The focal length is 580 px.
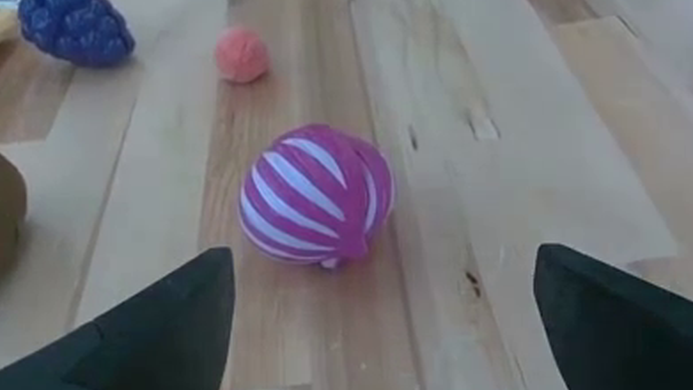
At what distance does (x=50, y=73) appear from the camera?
330 mm

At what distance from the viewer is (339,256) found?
19.7cm

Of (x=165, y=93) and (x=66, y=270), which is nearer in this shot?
(x=66, y=270)

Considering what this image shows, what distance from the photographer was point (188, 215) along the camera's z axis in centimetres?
24.1

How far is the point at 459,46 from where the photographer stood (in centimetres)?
29.9

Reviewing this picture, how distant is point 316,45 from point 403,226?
137 millimetres

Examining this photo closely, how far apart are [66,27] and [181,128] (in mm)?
94

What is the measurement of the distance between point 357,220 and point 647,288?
11.1 cm

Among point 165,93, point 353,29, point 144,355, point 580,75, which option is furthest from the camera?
point 353,29

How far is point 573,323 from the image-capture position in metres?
0.094

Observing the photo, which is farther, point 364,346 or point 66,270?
point 66,270

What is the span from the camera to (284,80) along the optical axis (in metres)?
0.297

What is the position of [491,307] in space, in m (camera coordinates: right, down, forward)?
(0.049, 0.038, 0.197)

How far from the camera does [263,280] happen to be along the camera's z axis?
21.4 centimetres

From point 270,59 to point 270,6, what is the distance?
5.9cm

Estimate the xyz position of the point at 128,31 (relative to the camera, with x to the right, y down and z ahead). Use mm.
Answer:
(-124, -93, 320)

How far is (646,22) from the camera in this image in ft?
0.967

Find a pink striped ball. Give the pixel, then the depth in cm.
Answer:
(316,194), 18.4 cm
